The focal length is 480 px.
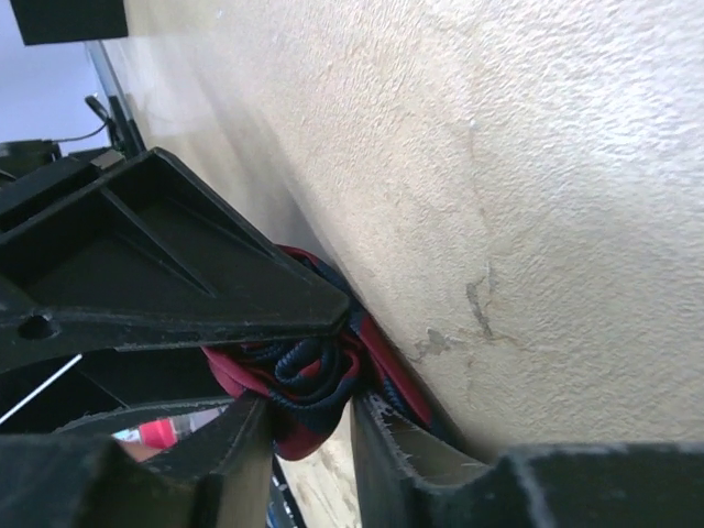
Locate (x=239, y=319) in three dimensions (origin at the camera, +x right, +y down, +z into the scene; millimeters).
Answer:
(-31, 15, 127)

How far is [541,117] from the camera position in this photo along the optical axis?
73 mm

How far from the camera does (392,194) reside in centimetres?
11.4

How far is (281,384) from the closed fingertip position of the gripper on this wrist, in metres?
0.014

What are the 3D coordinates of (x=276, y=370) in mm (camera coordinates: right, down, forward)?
(-22, 31, 137)

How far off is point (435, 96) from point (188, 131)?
22.6cm

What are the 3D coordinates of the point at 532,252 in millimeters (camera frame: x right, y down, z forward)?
(30, -2, 82)

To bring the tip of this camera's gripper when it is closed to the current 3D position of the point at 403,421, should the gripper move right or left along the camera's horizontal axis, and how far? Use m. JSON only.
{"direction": "right", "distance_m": 0.022}

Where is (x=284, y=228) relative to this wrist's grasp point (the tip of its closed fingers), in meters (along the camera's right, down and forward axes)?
(-0.015, -0.052, 0.038)

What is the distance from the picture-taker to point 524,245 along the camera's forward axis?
83mm

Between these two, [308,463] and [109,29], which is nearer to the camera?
[308,463]

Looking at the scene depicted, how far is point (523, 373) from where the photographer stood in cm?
9.2

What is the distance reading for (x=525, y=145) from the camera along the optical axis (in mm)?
77

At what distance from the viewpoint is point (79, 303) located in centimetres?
12.3

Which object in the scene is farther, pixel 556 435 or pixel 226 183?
pixel 226 183

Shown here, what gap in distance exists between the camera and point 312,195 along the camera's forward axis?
6.01 inches

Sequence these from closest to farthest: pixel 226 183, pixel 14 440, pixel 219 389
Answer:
1. pixel 14 440
2. pixel 219 389
3. pixel 226 183

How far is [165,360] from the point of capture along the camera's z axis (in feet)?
0.532

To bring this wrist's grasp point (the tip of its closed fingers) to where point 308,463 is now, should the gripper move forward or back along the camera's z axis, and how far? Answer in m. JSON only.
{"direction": "forward", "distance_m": 0.103}

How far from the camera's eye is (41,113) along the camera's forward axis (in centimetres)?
72.3

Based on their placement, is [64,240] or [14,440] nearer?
[14,440]

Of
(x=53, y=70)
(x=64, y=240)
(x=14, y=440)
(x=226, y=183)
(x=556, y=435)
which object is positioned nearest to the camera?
(x=14, y=440)

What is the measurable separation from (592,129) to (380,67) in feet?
0.169

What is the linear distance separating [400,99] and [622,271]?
2.17 inches

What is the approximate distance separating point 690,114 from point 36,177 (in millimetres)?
161

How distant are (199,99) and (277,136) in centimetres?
10.2

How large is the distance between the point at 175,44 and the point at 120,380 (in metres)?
0.190
